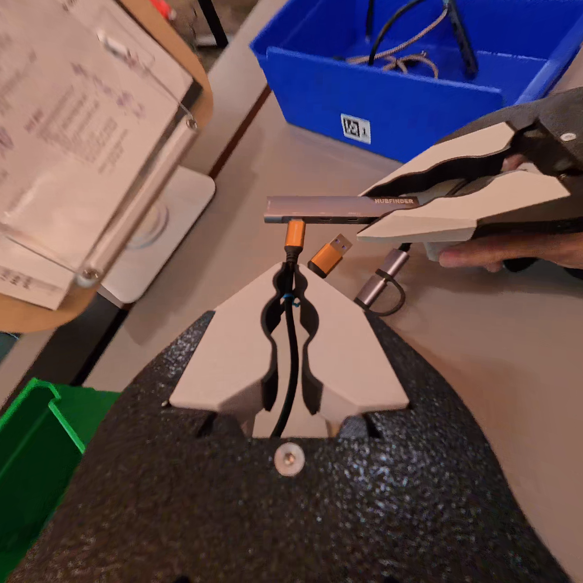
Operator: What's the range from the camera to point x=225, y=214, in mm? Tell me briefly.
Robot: Close to 354 millimetres.
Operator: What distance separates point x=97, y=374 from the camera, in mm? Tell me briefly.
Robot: It's 325 millimetres away.
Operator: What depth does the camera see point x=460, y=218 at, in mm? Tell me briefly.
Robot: 134 millimetres.
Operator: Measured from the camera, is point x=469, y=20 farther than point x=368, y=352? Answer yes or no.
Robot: yes
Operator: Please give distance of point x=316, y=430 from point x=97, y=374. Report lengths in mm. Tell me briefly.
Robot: Just about 298 millimetres.
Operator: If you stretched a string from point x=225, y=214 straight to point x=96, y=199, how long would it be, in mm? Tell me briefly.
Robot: Straight line: 153 millimetres.
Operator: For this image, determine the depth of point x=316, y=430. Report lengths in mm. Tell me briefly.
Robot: It's about 230 millimetres away.
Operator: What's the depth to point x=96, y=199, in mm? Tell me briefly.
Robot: The depth is 234 millimetres.
